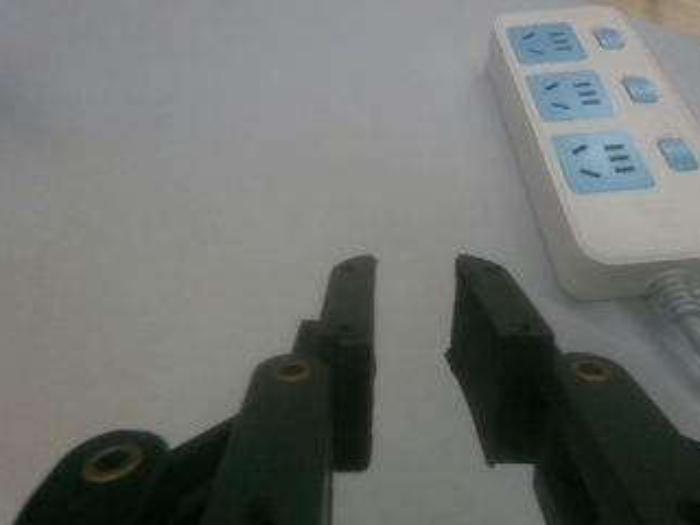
At which pixel can you see a white power strip, and how far away, in m?
(613, 143), 0.19 m
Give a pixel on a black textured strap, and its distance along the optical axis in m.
There isn't a black textured strap in this view.
